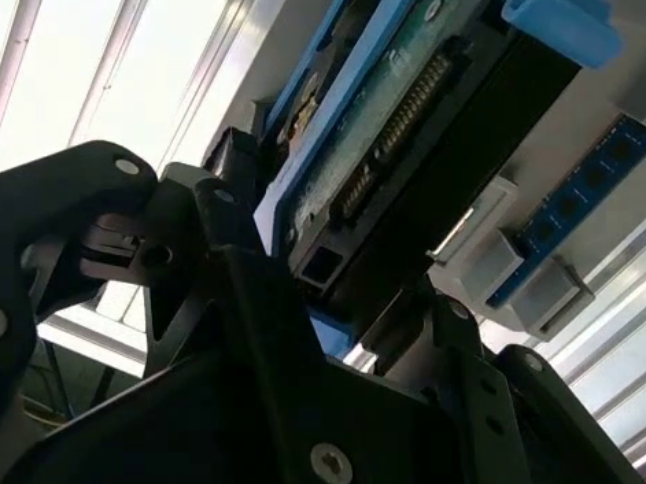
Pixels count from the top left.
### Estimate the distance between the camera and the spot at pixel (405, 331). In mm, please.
121

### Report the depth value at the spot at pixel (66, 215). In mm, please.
84

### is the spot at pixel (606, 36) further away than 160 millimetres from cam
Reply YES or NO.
NO

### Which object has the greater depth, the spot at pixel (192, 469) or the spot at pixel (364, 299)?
spot at pixel (364, 299)

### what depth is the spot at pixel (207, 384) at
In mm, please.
75

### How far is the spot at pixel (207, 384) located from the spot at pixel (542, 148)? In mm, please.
230

